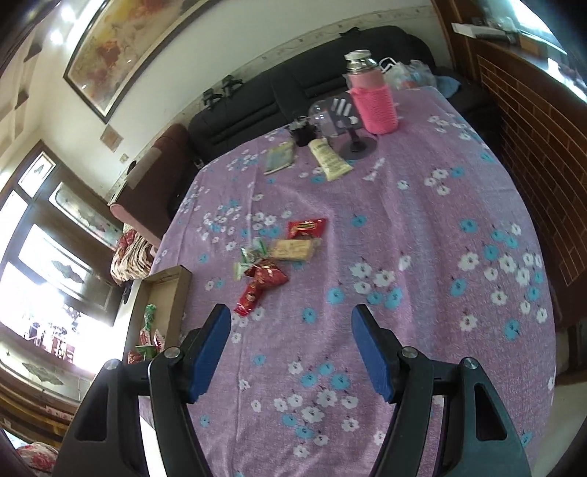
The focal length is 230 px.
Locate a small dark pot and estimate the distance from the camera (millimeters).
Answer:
(302,133), 495 millimeters

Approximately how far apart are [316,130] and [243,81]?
1.27 metres

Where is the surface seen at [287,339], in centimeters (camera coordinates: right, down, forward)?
(-0.5, 12.1, 28.5)

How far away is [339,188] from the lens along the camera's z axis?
14.92 inches

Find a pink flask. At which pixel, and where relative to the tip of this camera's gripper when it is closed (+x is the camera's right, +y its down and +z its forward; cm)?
(373,98), offset (15.1, -31.3, 20.2)

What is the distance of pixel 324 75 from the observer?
104.6cm

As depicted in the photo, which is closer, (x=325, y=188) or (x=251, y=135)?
(x=325, y=188)

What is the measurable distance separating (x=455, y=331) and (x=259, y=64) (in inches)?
68.74

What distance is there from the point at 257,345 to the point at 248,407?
94 millimetres

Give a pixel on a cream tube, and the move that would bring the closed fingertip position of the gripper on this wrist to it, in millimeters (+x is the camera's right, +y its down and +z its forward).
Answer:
(330, 159), offset (76, -209, 282)

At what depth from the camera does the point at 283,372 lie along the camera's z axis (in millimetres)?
260

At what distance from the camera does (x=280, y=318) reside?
30.8 cm

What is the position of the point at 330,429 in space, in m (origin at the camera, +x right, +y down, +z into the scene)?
(0.044, 0.204, 0.191)

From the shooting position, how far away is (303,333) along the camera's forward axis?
278 mm

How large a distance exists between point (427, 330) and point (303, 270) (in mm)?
192

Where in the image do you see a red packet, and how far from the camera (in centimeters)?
(306, 228), 35.2 centimeters

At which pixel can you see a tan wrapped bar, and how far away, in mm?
[296,249], 347 mm

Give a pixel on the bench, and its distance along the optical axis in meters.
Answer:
(422,227), 0.257 meters

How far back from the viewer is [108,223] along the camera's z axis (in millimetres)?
2471

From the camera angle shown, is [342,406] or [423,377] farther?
[342,406]

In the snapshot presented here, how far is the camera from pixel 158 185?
1.40 meters

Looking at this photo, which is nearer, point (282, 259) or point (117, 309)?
point (282, 259)

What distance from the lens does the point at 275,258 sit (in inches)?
14.31
